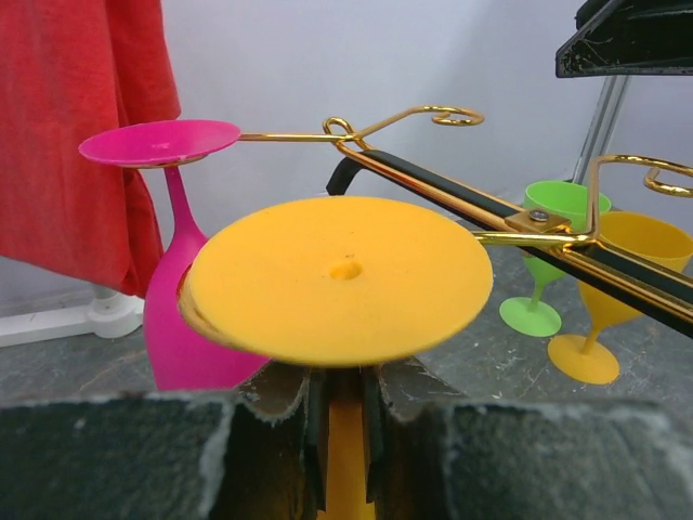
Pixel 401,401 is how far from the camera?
7.1 cm
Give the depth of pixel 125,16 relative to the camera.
23.3 cm
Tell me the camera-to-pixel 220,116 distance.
50.1 cm
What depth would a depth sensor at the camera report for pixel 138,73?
25.2 cm
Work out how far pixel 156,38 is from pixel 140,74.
2.3 cm
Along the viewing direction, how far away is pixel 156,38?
24.8 cm
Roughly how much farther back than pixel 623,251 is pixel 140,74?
11.7 cm
